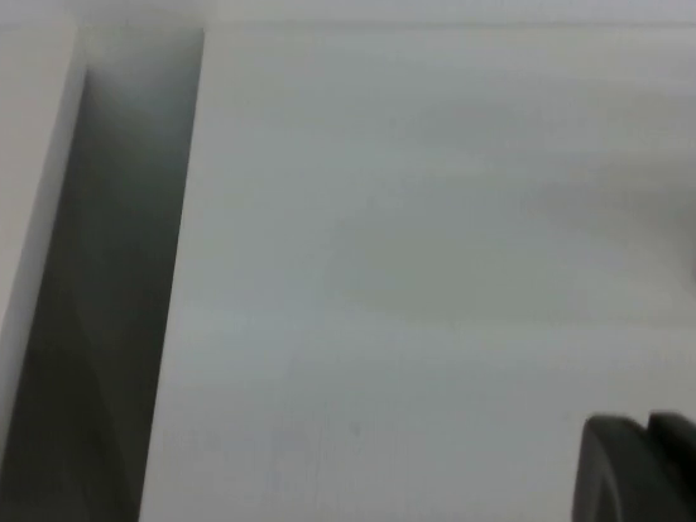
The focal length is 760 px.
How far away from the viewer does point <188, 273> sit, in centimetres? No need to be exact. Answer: Approximately 37 centimetres.
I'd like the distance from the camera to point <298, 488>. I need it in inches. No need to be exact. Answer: Maybe 11 inches.
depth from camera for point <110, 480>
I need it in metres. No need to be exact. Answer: About 0.96 metres.
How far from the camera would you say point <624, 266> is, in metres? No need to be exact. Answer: Somewhere near 0.38 metres.
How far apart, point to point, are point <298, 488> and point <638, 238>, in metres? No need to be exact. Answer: 0.23 metres or so.
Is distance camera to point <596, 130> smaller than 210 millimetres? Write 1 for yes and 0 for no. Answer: 0
